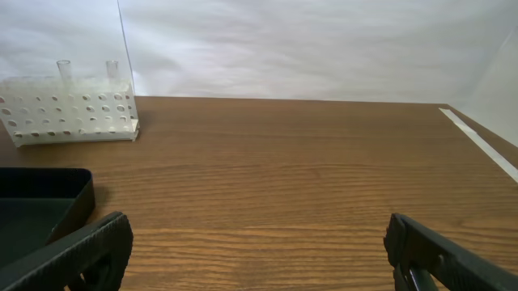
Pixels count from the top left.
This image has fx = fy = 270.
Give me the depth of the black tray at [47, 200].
about 0.320 metres
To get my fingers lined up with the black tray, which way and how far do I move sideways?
0.269 metres left
